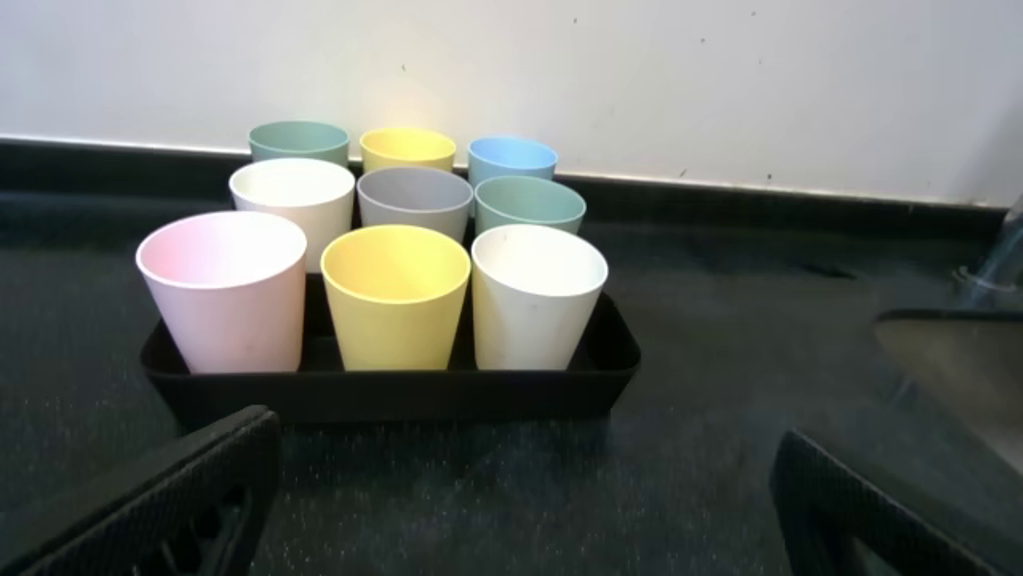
After a 180-degree roll of the camera about its lens axis, is the white cup near (539, 296) pictured to the right or left of the pink cup near (226, 288)?
A: right
B: left
B
Is the pink cup near (226, 288)'s pixel column index in the image higher than the white cup near (539, 296)'s?
A: no
B: yes
A
